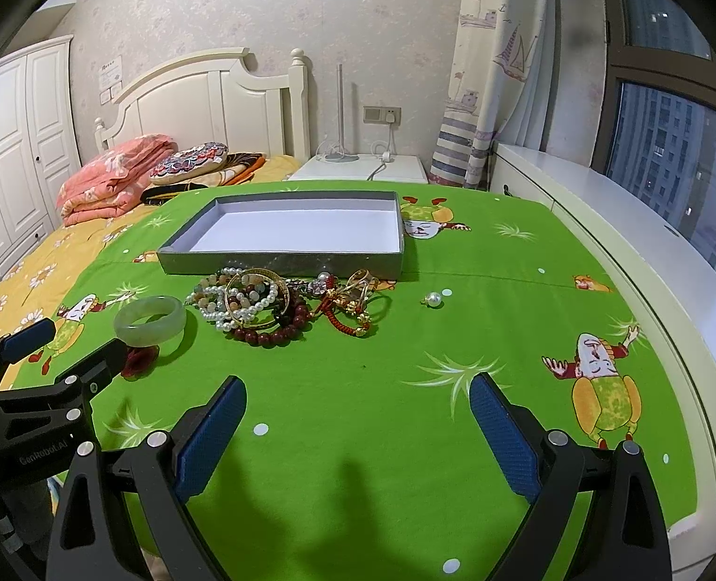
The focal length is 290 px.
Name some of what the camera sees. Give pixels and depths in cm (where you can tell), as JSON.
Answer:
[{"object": "bangle", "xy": [149, 320]}, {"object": "grey tray", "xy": [282, 267], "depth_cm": 29.1}, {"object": "green cloth", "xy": [405, 484], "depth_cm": 14.6}]

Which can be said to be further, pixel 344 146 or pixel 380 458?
pixel 344 146

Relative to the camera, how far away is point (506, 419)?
0.262 feet

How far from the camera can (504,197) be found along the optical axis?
501 millimetres

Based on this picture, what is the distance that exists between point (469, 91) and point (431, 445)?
1.10m

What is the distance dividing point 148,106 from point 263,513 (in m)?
1.96

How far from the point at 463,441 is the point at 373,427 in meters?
0.06

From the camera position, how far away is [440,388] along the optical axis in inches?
7.81

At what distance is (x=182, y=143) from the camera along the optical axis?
50.17 inches

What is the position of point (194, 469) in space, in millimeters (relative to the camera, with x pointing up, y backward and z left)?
(-52, -62, 48)

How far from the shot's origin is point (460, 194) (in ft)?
1.61

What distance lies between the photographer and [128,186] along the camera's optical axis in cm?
98.9

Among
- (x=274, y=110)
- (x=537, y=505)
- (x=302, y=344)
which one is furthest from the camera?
(x=274, y=110)

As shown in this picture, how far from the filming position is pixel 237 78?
1.05 m

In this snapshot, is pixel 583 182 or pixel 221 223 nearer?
pixel 221 223

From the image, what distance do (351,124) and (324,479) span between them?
142.0 centimetres

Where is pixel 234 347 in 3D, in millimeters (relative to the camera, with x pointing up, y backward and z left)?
(-48, -229, 105)

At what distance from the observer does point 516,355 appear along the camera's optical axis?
0.22 metres
